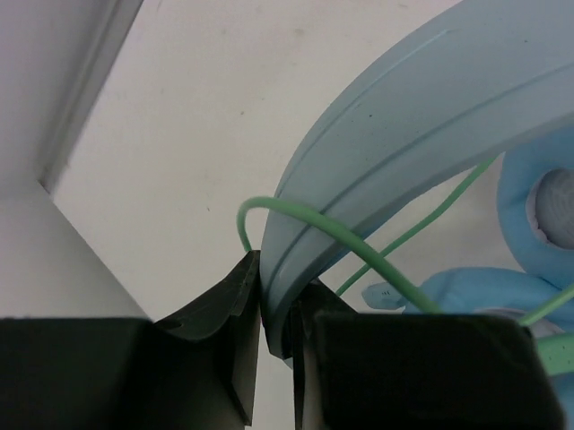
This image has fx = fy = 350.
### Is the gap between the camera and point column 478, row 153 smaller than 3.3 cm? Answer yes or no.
no

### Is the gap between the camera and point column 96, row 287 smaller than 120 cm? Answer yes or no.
yes

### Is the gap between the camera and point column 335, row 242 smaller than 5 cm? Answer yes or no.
no

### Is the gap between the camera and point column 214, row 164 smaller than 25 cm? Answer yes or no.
no

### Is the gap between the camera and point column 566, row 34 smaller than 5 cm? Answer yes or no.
no

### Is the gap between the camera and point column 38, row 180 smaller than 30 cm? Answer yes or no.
no

